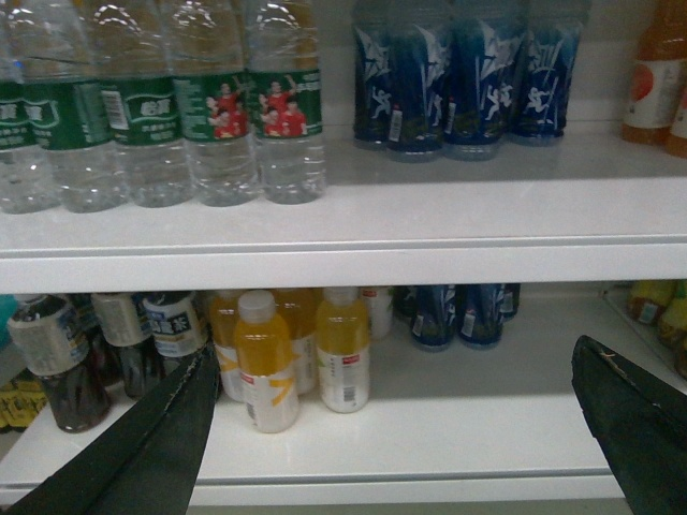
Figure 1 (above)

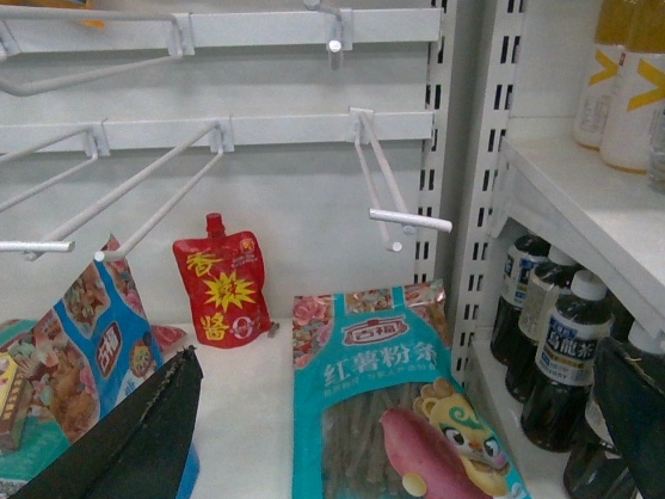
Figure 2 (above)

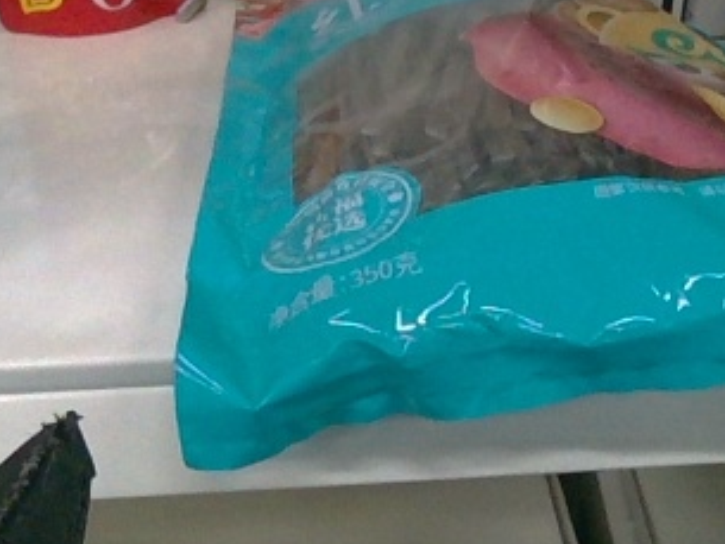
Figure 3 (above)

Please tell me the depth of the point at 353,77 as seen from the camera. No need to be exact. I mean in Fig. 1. 60cm.
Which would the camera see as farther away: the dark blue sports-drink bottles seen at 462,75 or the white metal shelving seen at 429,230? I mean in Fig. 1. The dark blue sports-drink bottles.
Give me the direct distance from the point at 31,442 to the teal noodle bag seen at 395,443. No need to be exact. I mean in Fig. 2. 33cm.
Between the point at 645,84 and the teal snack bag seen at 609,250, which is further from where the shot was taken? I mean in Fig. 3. The point at 645,84.
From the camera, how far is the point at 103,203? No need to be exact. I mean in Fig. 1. 41cm.
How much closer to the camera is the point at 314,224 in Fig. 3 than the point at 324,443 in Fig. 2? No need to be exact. 19cm.
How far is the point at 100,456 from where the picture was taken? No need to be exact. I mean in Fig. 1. 7cm.
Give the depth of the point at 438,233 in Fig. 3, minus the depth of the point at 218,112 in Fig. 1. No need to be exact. -14cm.
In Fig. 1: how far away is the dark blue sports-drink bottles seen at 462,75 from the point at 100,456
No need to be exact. 51cm.
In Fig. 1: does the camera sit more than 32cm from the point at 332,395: Yes.
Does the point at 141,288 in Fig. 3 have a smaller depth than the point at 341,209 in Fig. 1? Yes.
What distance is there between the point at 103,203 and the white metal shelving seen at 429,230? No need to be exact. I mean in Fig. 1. 30cm.
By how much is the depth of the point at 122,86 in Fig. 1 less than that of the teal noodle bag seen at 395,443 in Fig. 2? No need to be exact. 6cm.
